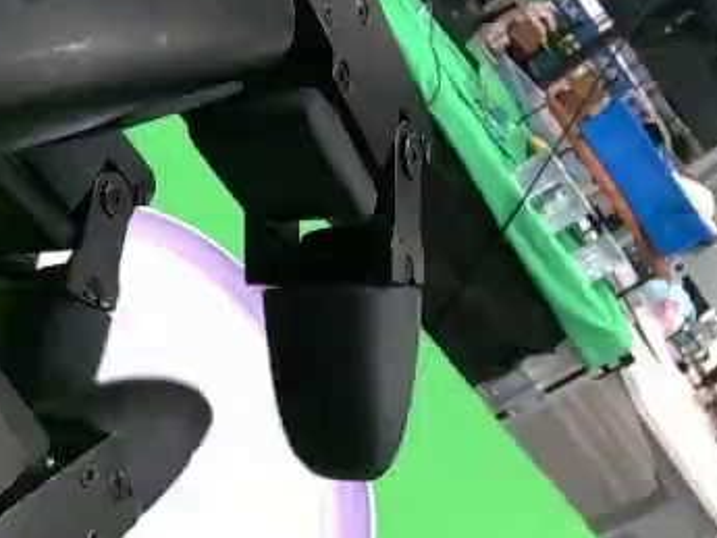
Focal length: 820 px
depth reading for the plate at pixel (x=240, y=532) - 34 centimeters
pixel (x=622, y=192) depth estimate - 118 centimeters
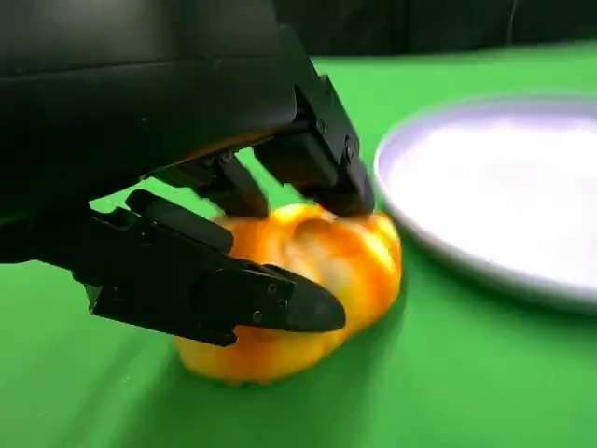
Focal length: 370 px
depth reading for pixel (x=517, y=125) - 28 centimeters
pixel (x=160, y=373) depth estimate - 16 centimeters
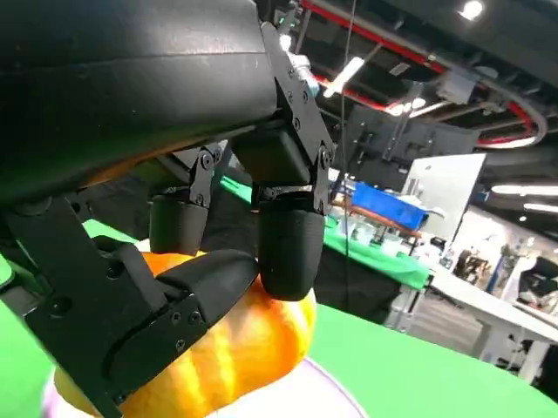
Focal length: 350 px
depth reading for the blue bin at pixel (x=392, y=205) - 109 centimeters
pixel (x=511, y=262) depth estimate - 457 centimeters
